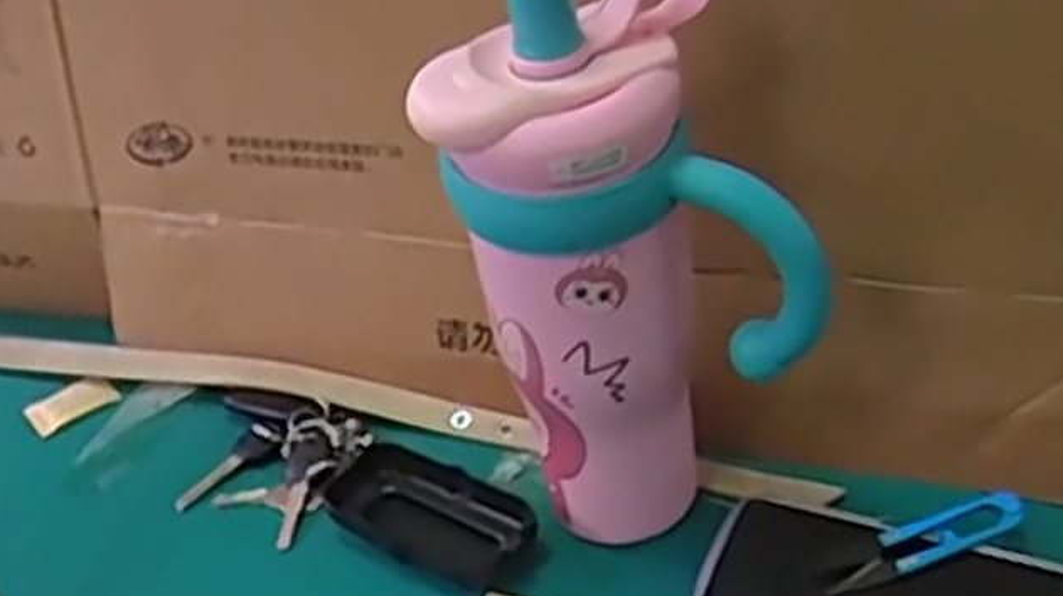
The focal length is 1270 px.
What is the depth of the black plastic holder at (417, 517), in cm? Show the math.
Opposite edges: (342, 470), (520, 559)
Physical span ≈ 10.0 cm
Apparent span = √((520 − 342)² + (559 − 470)²) = 199 px
Depth = focal length × physical span ÷ apparent span = 1270 × 10.0 ÷ 199 = 63.8 cm
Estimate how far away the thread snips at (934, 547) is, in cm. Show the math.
Opposite edges: (829, 587), (1026, 514)
Physical span ≈ 9.8 cm
Apparent span = √((1026 − 829)² + (587 − 514)²) = 210 px
Depth = focal length × physical span ÷ apparent span = 1270 × 9.8 ÷ 210 = 59.3 cm
